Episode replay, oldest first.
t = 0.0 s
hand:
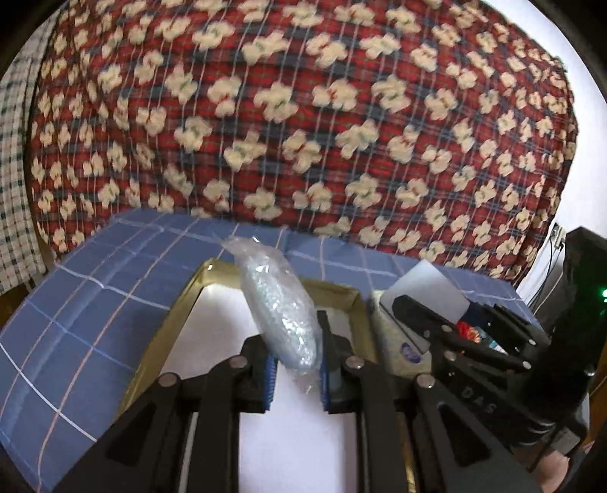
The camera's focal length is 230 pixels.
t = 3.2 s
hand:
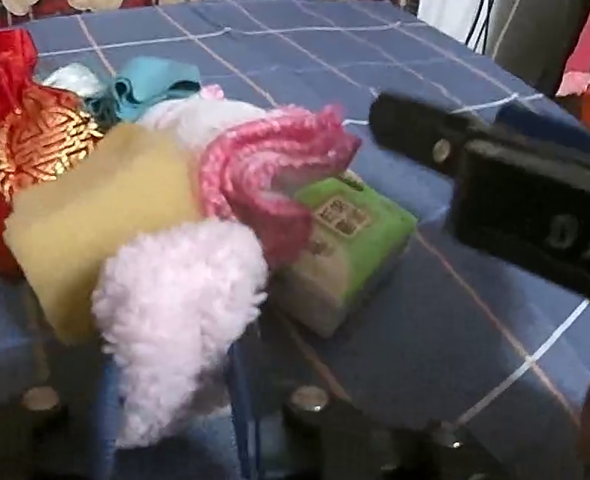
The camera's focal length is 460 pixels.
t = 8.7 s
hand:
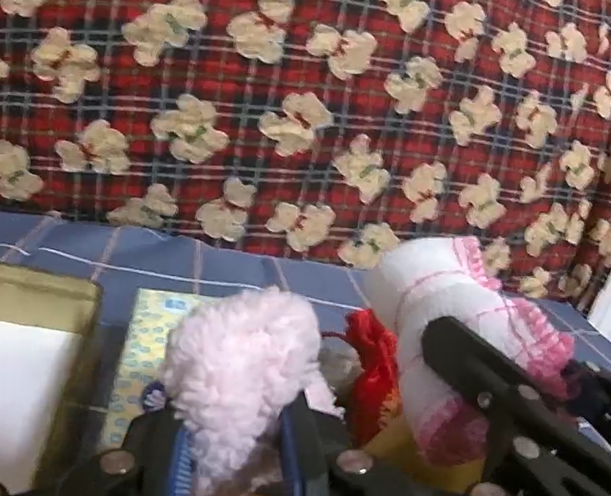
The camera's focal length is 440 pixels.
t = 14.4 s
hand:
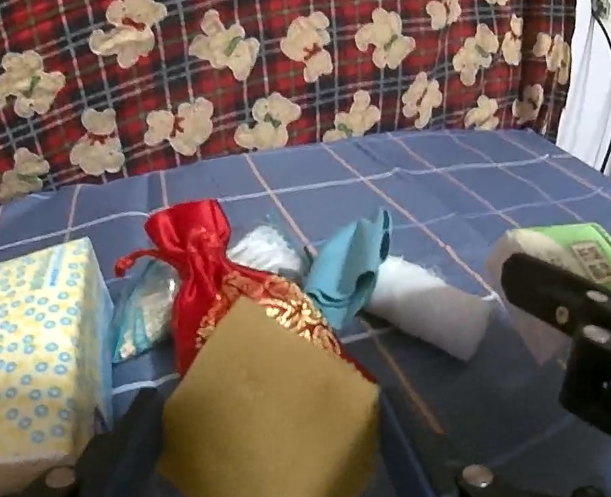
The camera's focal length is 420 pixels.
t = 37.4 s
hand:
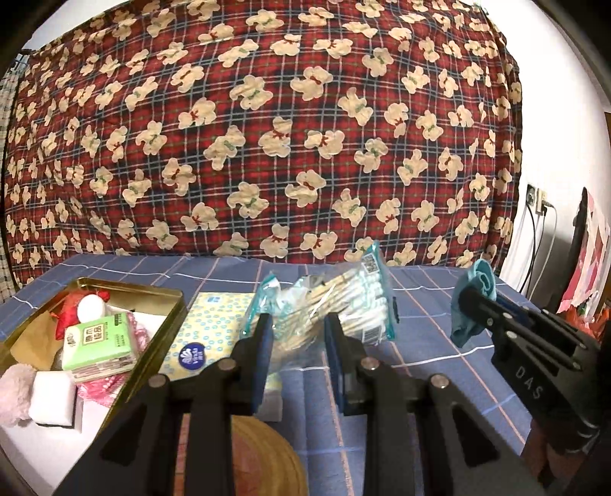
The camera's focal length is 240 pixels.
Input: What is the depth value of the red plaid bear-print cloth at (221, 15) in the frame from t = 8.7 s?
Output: I'd say 0.374 m.
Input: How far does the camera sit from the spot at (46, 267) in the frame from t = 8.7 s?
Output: Around 0.325 m.
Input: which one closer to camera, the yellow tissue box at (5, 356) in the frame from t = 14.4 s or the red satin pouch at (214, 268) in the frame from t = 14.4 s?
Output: the yellow tissue box
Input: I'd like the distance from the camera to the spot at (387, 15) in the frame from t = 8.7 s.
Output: That's 0.424 m.
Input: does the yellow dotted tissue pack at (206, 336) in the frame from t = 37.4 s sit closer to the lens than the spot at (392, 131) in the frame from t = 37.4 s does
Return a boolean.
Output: True
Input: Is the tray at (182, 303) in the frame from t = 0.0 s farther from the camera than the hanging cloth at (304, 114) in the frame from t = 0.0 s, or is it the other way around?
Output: The hanging cloth, by depth.
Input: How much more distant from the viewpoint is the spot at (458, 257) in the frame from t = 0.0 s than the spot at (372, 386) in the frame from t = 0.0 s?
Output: 0.460 m.
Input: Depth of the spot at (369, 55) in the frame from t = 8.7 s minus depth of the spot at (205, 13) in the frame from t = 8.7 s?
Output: 0.067 m behind.
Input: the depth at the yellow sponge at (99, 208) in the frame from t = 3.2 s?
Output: That's 0.106 m.
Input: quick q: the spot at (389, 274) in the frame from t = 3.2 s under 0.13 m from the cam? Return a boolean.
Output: False
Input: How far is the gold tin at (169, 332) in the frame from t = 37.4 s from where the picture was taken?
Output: The gold tin at (169, 332) in the frame from t = 37.4 s sits about 0.187 m away.
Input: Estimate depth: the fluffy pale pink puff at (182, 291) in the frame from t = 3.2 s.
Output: It's 0.095 m away.
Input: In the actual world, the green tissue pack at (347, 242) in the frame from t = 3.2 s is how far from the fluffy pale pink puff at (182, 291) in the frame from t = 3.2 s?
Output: Around 0.091 m.
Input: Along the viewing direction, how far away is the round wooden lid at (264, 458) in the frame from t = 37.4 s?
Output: I'd estimate 0.086 m.
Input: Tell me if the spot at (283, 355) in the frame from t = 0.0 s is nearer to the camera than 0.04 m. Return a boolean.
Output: False
